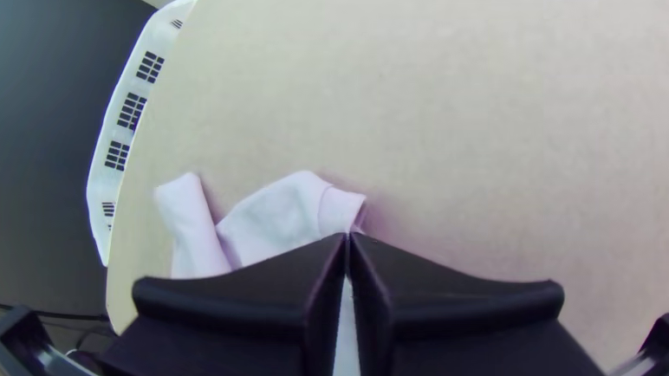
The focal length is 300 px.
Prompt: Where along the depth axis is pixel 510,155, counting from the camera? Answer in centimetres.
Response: 11.3 cm

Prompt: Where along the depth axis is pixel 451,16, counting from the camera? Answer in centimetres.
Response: 13.7 cm

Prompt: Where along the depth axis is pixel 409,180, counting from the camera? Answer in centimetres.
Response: 14.0 cm

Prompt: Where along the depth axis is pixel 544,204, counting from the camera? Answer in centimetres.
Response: 10.2 cm

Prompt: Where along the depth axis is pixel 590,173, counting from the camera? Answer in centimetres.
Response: 9.1 cm

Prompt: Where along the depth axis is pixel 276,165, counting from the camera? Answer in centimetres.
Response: 19.3 cm

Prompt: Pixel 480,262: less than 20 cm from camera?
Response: yes

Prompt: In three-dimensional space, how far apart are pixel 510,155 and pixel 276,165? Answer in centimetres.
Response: 13.9 cm

